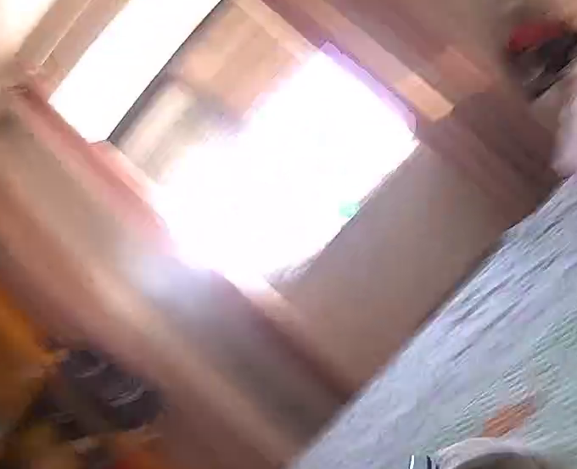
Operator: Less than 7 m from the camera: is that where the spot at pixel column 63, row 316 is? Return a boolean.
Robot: true
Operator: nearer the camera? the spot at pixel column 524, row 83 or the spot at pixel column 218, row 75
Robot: the spot at pixel column 524, row 83
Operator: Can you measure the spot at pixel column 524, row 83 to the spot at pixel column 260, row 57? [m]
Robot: ~1.50 m
